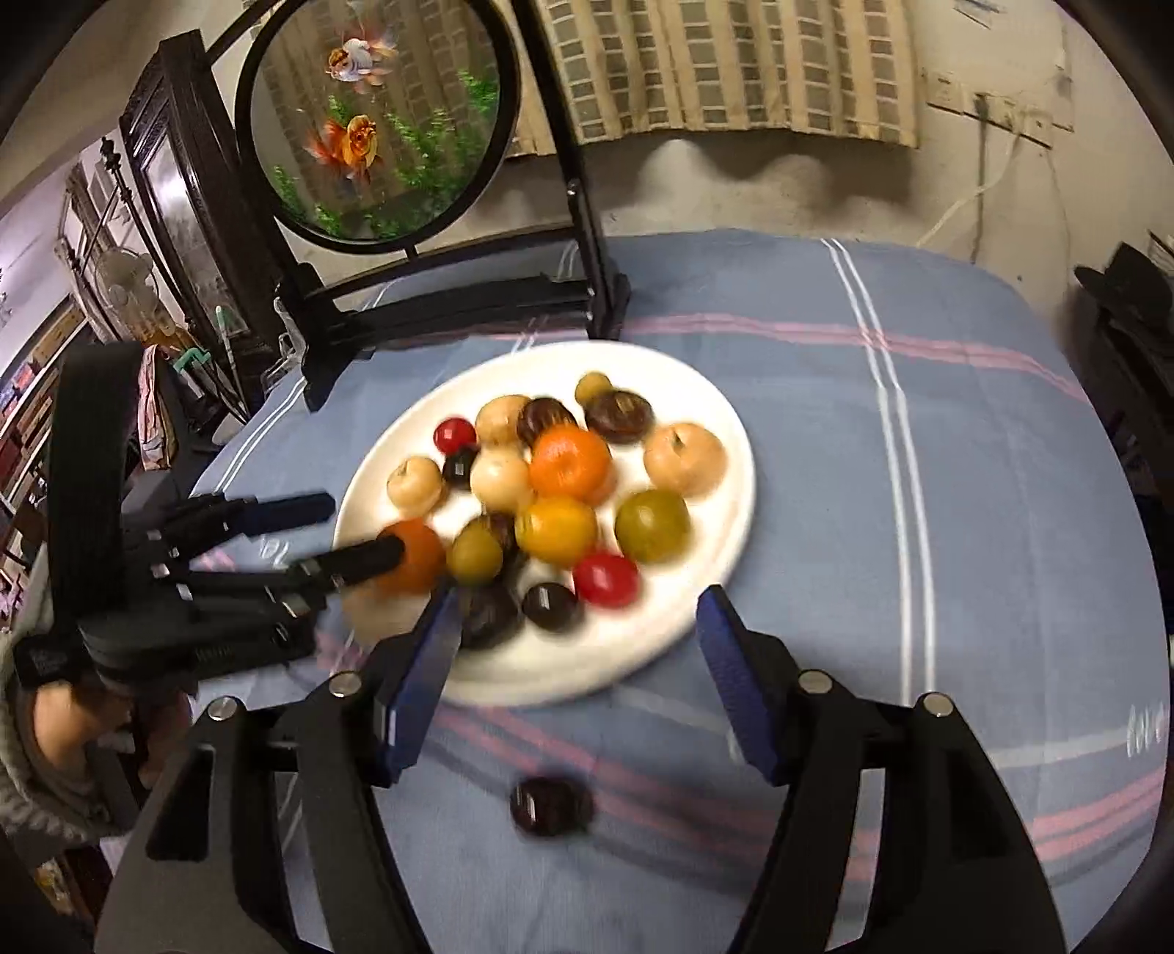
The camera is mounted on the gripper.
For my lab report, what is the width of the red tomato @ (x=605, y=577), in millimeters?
Roughly 32 millimeters.
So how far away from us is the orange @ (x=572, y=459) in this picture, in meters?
Roughly 0.237 meters.
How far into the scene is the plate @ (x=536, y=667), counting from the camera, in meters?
Roughly 0.202 meters.
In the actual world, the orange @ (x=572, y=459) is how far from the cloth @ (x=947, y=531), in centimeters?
Roughly 21.3 centimeters.
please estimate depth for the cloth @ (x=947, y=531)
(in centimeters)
Roughly 18.3 centimeters.
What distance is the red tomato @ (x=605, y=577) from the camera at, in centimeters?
Roughly 20.1 centimeters.
